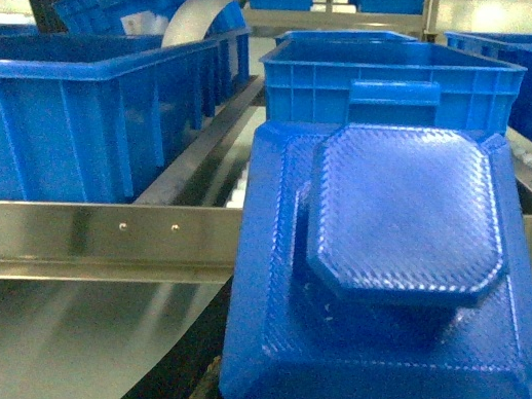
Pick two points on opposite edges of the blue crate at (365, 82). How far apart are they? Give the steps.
True size ≈ 30.3 cm
Edge pixels: (266, 77), (517, 90)
Size in pixels = √((517 − 266)² + (90 − 77)²) = 251 px
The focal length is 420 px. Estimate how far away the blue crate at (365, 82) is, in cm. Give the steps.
Distance = focal length × true size / size in pixels = 420 × 30.3 / 251 = 50.7 cm
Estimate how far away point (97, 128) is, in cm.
41.5
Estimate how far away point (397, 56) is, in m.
0.877
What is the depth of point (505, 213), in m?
0.062
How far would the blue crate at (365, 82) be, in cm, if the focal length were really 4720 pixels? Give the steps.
Distance = focal length × true size / size in pixels = 4720 × 30.3 / 251 = 569.8 cm
